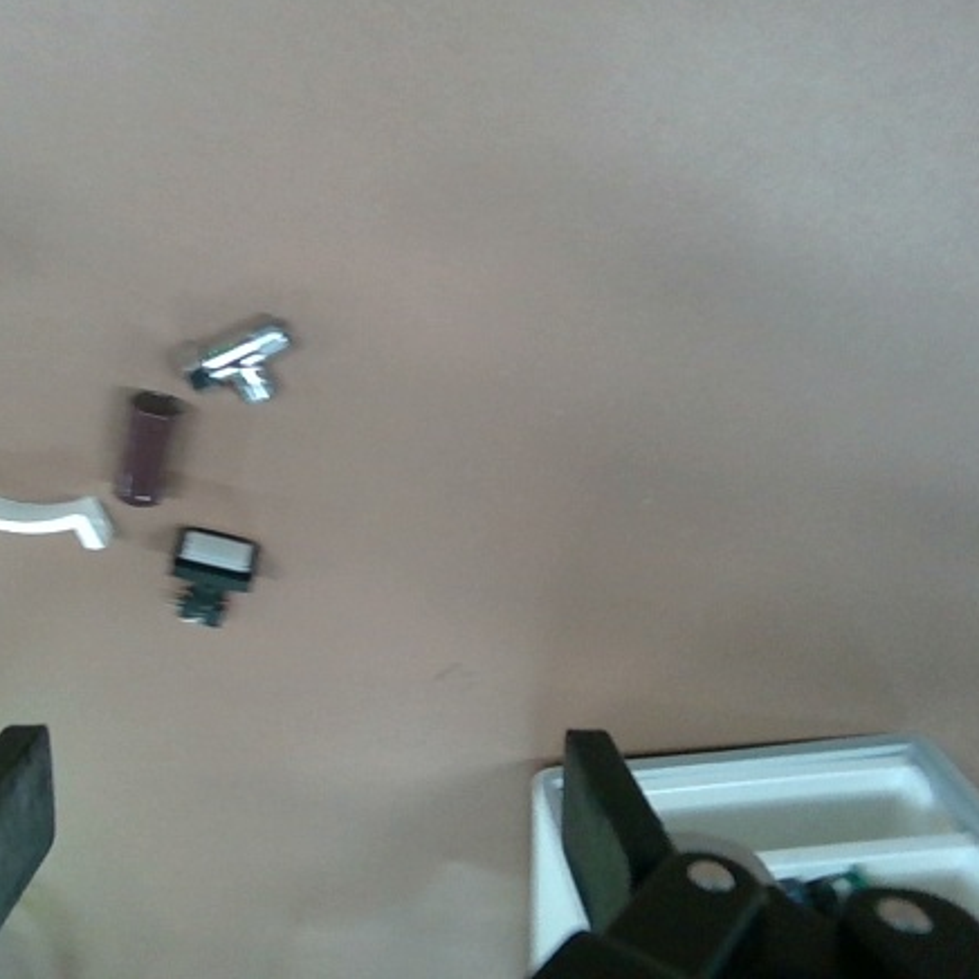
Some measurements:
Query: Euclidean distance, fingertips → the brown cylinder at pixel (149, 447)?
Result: approx. 345 mm
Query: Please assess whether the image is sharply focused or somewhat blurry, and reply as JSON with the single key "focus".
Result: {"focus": "somewhat blurry"}
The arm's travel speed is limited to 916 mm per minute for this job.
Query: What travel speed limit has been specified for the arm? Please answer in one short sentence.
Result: The arm's travel speed is limited to 916 mm per minute.
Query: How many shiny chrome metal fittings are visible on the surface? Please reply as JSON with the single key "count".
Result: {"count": 1}
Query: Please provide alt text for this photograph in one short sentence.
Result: Small objects lie on a plain beige surface near a white tray, with dark gripper fingers visible at the lower edge.
